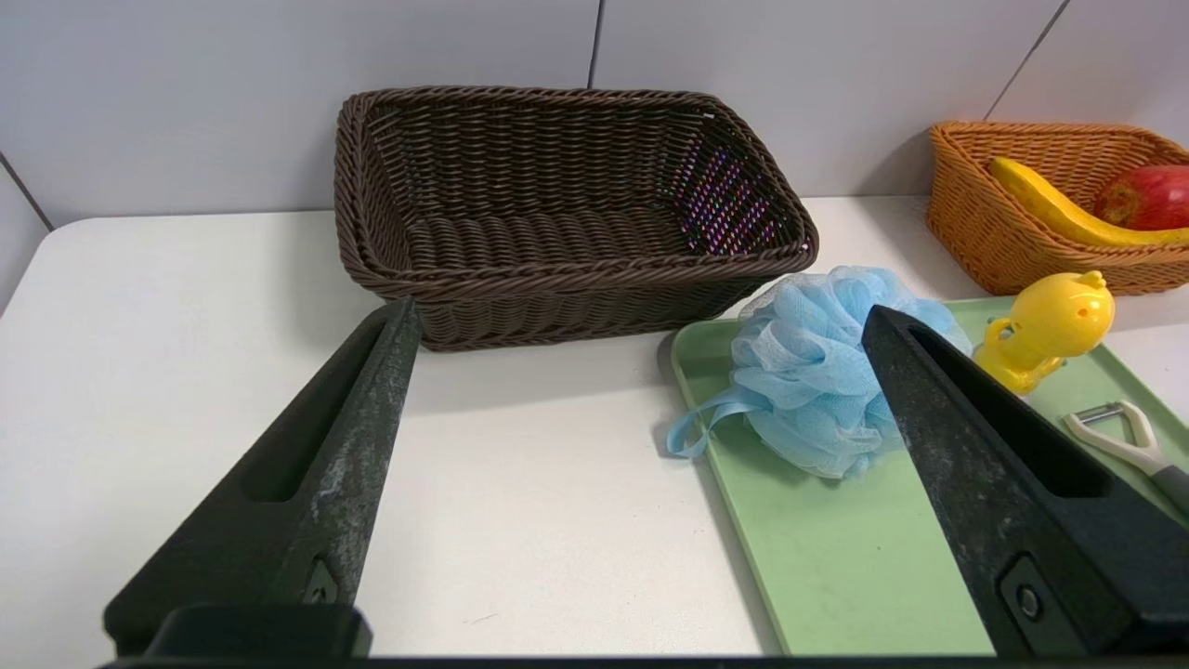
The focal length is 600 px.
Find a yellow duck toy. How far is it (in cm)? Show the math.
Position in the image: (1059, 319)
Opposite edges: (1021, 292), (1066, 357)
Apparent span = √((1066 − 1021)² + (357 − 292)²) = 79 px
Actual span ≈ 4.8 cm
Distance = focal length × actual span ÷ apparent span = 600 × 4.8 ÷ 79 = 36.5 cm
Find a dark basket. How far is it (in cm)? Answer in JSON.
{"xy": [571, 215], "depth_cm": 50.8}
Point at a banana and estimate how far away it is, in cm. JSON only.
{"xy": [1071, 221], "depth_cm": 56.0}
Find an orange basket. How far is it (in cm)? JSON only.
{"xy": [1009, 252], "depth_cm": 50.0}
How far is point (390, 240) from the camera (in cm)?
41.5
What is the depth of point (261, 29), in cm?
37.8
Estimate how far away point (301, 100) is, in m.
0.417
